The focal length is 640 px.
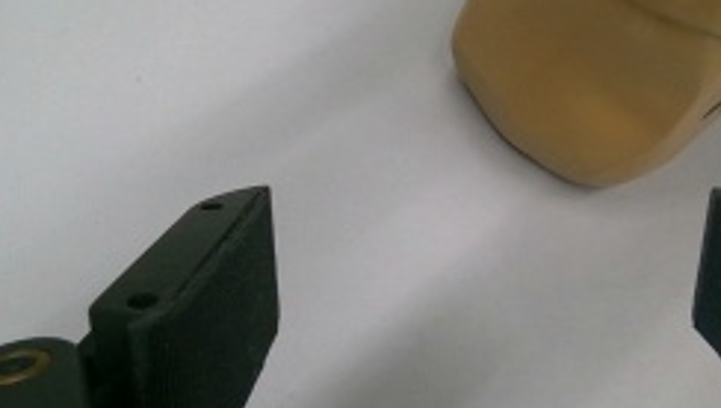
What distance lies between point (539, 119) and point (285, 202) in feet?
0.21

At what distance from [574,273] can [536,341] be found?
0.02 meters

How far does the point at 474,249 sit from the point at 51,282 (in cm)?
9.6

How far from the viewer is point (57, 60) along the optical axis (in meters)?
0.17

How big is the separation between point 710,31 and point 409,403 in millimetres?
98

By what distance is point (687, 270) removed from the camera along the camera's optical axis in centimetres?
15.8

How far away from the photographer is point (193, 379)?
0.07 metres

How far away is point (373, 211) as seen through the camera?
160mm

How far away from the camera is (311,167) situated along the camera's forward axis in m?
0.16

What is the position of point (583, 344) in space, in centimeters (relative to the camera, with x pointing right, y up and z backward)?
(5.4, -3.4, -14.9)

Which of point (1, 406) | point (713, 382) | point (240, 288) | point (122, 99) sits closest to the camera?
point (1, 406)

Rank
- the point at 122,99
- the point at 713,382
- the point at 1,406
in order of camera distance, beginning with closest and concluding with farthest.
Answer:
the point at 1,406 → the point at 713,382 → the point at 122,99

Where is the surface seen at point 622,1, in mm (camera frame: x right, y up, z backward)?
(49, 38, -116)

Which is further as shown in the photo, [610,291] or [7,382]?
[610,291]

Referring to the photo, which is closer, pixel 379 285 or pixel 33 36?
pixel 379 285

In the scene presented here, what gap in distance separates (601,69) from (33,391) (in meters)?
0.11

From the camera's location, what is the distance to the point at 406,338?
0.15 m

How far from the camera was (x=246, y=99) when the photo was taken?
0.17 m

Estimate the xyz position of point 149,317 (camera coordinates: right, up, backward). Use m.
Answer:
(-0.021, -0.012, -0.069)

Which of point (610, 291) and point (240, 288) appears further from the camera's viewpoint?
point (610, 291)

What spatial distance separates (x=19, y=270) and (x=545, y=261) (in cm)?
12.0

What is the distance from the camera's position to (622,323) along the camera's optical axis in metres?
0.15

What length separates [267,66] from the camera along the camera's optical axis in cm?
17.5
